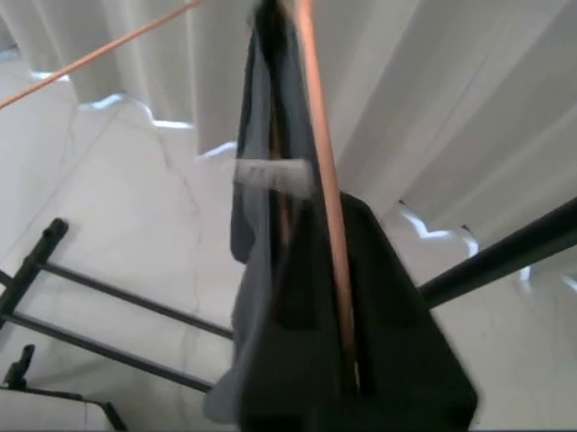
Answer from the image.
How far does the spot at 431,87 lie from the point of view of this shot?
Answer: 82.5 cm
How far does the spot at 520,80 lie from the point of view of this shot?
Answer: 75.4 cm
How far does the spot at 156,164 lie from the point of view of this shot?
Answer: 128.0 cm
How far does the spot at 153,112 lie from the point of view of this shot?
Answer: 131.1 cm
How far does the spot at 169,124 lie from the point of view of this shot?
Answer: 133.7 cm
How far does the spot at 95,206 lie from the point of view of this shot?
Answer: 118.4 cm
